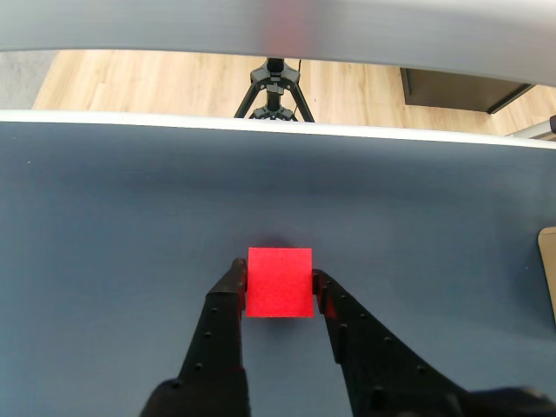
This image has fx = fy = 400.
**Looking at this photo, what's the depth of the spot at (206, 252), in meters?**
0.199 meters

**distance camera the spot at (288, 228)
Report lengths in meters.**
0.207 meters

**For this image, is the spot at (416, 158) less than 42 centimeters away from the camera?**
yep

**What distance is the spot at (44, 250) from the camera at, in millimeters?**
191 millimeters

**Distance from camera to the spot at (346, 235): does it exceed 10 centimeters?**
yep

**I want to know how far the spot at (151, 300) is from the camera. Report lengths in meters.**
0.188 meters

